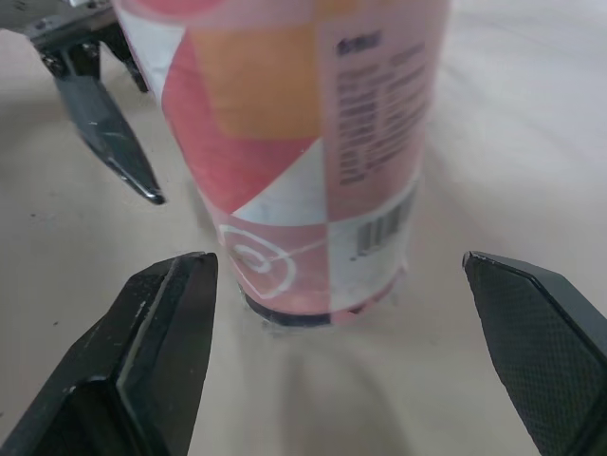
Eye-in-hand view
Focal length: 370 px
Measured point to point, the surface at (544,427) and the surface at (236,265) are 7.8 centimetres apart.
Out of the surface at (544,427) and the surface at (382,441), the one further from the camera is the surface at (382,441).
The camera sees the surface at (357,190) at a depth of 7.7 centimetres.
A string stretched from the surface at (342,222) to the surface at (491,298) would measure 4.0 centimetres.
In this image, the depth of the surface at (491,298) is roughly 8.7 centimetres.
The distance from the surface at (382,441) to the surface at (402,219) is 5.7 centimetres.
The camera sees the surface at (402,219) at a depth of 10.1 centimetres.
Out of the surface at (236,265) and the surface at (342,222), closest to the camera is the surface at (342,222).
